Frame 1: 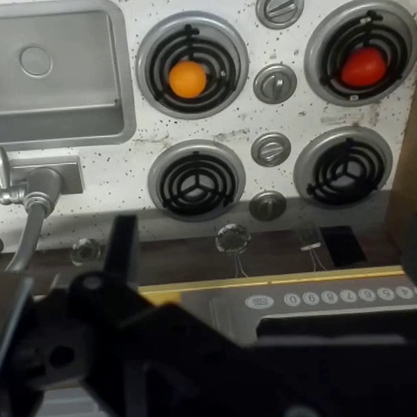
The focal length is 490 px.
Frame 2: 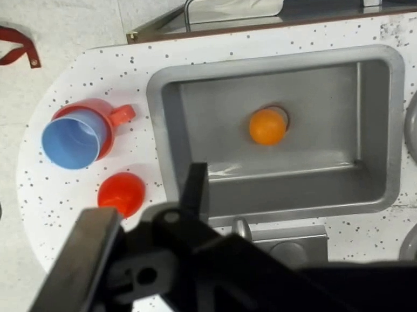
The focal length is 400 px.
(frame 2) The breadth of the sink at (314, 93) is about 10.0 inches.
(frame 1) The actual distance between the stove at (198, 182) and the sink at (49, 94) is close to 9.3 inches.
